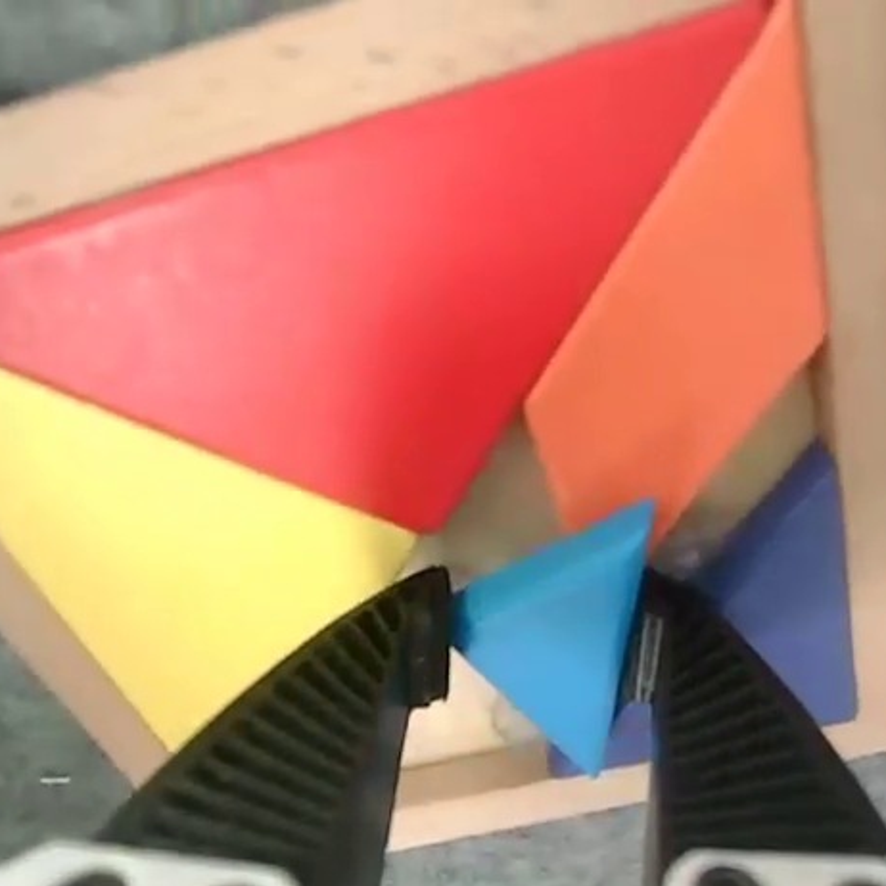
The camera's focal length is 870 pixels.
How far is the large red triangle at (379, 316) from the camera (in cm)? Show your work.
Actual size ≈ 4.9 cm
Endpoints: (323, 135), (443, 518)
Apparent size = √((443 − 323)² + (518 − 135)²) = 401 px
Distance from the camera = focal length × actual size / apparent size = 870 × 4.9 / 401 = 10.6 cm
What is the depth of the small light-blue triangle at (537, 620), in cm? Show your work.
Actual size ≈ 2.3 cm
Endpoints: (458, 604), (627, 639)
Apparent size = √((627 − 458)² + (639 − 604)²) = 173 px
Distance from the camera = focal length × actual size / apparent size = 870 × 2.3 / 173 = 11.6 cm
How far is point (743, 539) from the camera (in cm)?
12.3
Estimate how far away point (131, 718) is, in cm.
13.5
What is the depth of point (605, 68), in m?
0.085
